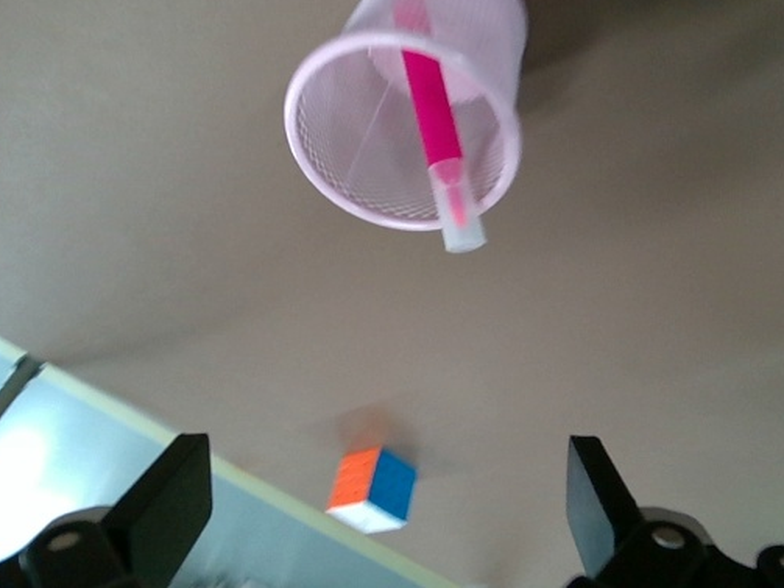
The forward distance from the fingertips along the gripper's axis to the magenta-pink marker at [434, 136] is 9 centimetres.
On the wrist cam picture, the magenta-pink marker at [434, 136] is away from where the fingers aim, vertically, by 9 centimetres up.
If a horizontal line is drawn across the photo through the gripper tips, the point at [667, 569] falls below it.
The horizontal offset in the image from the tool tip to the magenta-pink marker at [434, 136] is 1 centimetre right.
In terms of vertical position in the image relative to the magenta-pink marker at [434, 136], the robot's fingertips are further down.
